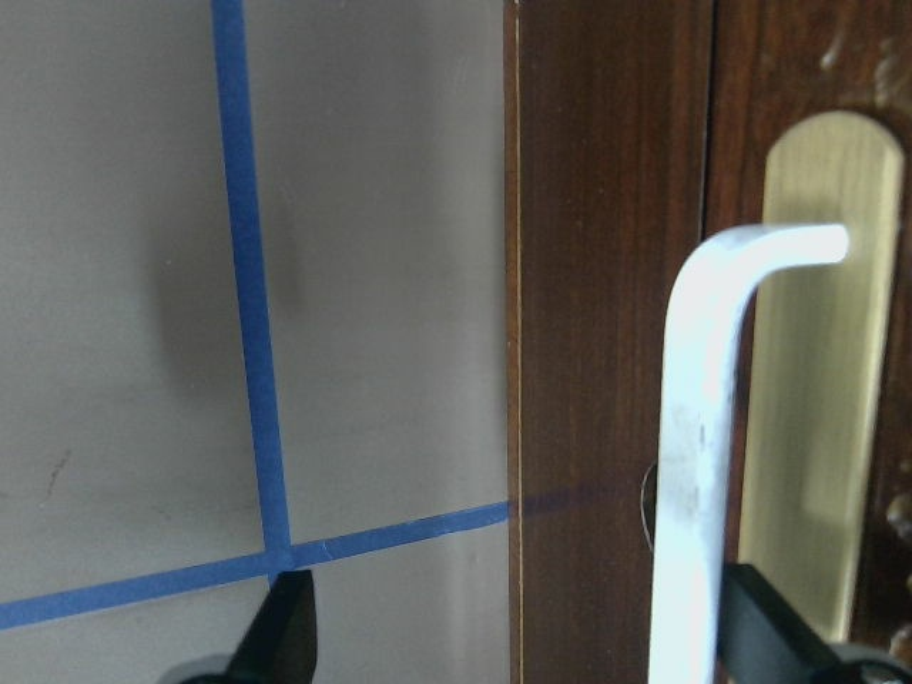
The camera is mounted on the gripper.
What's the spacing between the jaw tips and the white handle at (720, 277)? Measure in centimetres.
8.8 cm

